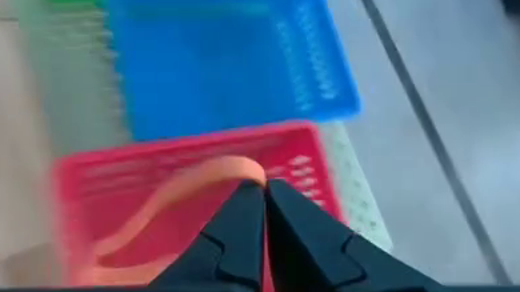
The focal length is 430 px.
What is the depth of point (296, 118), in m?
0.317
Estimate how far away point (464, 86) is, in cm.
200.1
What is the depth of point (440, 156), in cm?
179.6
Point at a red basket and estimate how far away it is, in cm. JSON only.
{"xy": [107, 179], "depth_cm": 20.6}
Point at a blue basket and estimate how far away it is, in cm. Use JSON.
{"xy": [231, 59], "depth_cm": 31.5}
